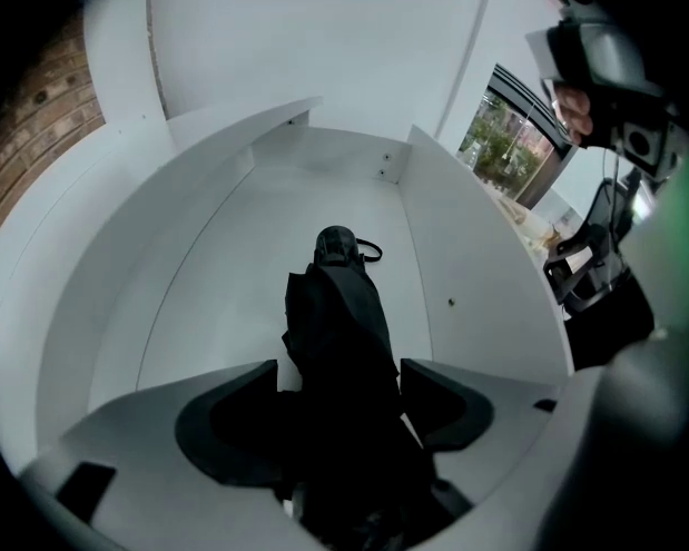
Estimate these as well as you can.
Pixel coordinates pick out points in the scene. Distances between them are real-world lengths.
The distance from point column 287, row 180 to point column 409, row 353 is three hundred five millimetres.
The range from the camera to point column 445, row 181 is one hundred forty-seven millimetres.
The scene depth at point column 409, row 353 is one hundred forty millimetres.
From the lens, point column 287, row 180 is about two hundred fifty-eight millimetres away.
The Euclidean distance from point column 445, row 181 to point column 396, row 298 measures one hundred thirty-three millimetres.
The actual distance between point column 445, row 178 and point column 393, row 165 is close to one hundred fifty-eight millimetres.
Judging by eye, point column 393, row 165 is two hundred sixty-nine millimetres from the camera.
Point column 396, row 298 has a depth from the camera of one hundred sixty-eight millimetres.
